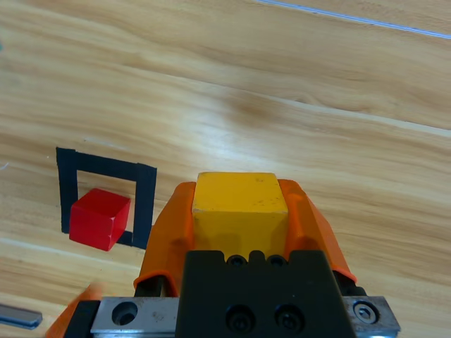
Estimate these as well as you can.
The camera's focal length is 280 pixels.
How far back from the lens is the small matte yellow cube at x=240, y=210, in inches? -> 4.5 in
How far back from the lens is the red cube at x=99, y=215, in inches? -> 9.8 in
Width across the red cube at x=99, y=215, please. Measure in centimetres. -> 5.5 cm
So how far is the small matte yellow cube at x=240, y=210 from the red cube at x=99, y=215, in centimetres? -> 18.3 cm
